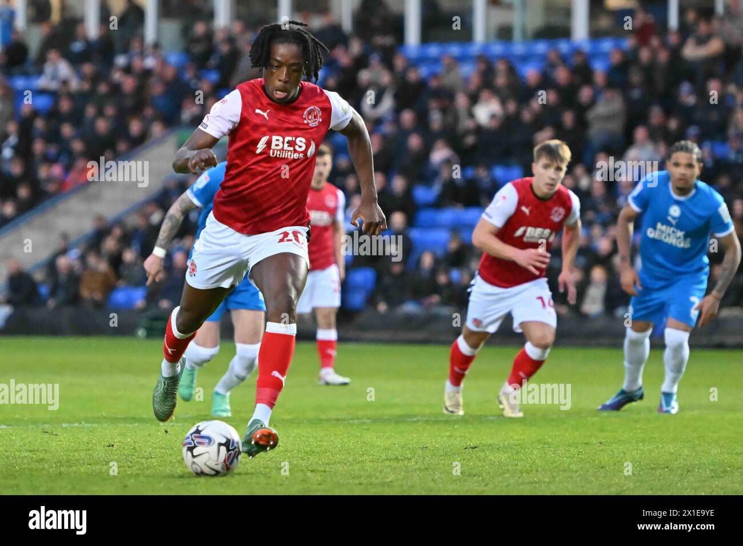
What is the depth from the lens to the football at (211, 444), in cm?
652.7
